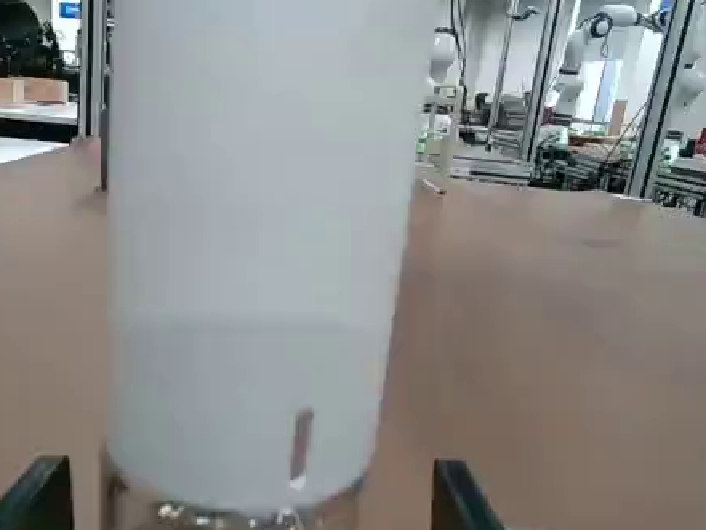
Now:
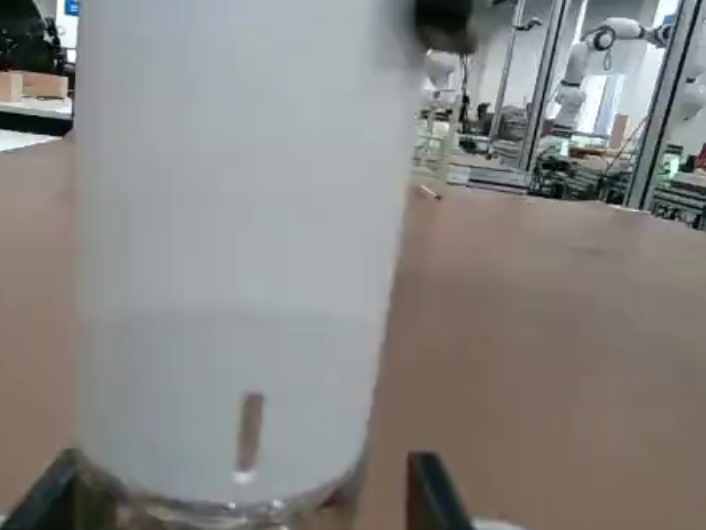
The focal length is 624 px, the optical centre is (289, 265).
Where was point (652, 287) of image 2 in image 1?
[655, 276]
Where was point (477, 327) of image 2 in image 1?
[488, 322]
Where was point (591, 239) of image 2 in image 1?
[594, 229]
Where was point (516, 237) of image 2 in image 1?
[520, 230]
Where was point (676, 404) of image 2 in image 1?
[681, 391]
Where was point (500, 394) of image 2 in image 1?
[512, 387]
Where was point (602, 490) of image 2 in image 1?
[613, 475]
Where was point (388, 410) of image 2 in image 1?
[407, 405]
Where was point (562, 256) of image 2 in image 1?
[566, 248]
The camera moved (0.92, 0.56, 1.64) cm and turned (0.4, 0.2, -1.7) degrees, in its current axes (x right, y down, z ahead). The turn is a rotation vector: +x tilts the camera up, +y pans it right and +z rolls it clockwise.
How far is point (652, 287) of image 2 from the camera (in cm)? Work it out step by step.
Same point in image 1: (655, 276)
Lens distortion: small
Corrected for the turn = (655, 276) rotated by (-0.4, -0.2, 1.7) degrees = (652, 291)
Shift in y = 291 − 287 = 4 px, too small to triangulate
Estimated depth ≈ 62.0 cm
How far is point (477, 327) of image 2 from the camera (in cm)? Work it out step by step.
Same point in image 1: (488, 322)
Lens distortion: small
Corrected for the turn = (488, 322) rotated by (-0.4, -0.2, 1.7) degrees = (484, 332)
Shift in x = 484 − 477 = 7 px, too small to triangulate
Estimated depth ≈ 43.7 cm
